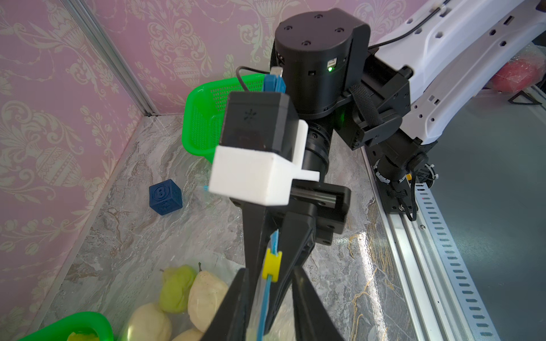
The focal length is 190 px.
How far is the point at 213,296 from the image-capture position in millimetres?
325

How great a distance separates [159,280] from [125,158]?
14.80 inches

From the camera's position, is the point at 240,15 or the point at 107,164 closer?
the point at 240,15

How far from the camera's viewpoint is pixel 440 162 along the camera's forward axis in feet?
1.629

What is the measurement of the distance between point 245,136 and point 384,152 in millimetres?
414

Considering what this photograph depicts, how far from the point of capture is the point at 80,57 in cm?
49.7

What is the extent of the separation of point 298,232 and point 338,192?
0.041 metres

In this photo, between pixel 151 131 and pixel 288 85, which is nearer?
pixel 288 85

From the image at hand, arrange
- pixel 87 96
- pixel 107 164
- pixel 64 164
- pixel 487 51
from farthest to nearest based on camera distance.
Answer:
pixel 107 164 > pixel 87 96 > pixel 64 164 > pixel 487 51

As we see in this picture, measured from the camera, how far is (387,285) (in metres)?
0.366

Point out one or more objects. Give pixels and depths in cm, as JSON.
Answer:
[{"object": "dark blue numbered cube", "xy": [165, 197], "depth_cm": 44.7}, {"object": "yellow slider", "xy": [272, 265], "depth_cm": 12.8}]

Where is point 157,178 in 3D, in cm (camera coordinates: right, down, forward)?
(-32.2, 2.9, 54.1)

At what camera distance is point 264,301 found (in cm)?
12.7

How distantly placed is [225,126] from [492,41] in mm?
372

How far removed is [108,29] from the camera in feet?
1.751

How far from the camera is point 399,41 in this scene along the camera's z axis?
199 mm

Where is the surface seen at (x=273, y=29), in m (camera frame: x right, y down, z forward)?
(0.006, -0.355, 0.527)

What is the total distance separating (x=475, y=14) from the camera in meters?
0.175
